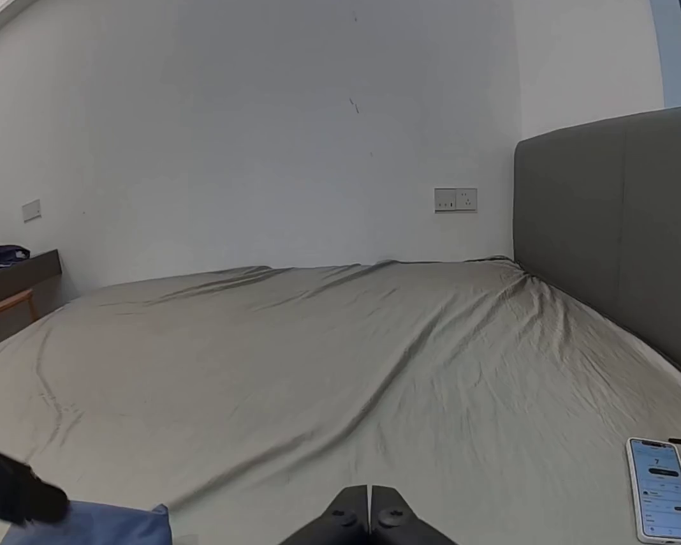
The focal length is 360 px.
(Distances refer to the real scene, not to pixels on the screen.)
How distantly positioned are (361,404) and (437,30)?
146.6cm

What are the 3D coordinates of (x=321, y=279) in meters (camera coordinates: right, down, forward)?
(-0.070, 0.023, 1.300)

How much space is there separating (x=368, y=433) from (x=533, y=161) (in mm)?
1112

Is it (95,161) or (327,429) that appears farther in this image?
(95,161)

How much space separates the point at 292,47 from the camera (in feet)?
4.40

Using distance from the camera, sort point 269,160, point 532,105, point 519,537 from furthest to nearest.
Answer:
point 269,160 > point 532,105 > point 519,537

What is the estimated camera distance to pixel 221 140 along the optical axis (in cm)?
145.0

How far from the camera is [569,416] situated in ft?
1.36

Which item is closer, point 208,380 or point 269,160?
point 208,380

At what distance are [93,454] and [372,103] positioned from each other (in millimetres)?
1420

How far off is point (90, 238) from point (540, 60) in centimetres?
213.1

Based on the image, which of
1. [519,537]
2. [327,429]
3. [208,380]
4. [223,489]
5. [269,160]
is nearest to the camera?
[519,537]

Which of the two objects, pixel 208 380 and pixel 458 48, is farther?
pixel 458 48

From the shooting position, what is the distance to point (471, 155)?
1.37 metres

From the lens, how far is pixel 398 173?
142.0cm

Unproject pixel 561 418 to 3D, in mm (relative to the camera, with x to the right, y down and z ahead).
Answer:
(309, 197, 412)

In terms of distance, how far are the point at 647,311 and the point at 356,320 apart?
663mm

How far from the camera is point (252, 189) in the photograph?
1.49 m

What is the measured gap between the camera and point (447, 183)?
1408 mm

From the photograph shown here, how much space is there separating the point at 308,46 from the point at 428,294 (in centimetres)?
111.9

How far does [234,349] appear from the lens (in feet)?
2.47

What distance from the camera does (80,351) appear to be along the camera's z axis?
0.82m

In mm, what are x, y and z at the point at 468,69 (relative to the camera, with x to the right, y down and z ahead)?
(492, -850, 1295)
